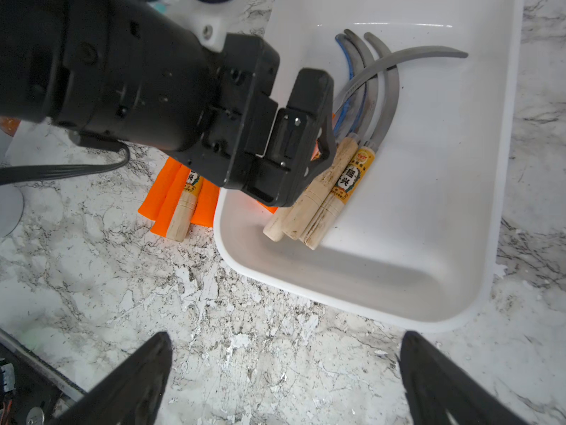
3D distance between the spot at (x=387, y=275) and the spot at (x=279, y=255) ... 124 millimetres.
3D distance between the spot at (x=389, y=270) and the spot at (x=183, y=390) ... 282 millimetres.
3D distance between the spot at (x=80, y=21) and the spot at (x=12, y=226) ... 538 millimetres.
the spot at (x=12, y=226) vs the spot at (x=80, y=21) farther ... The spot at (x=12, y=226).
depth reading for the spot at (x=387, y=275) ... 264 millimetres.
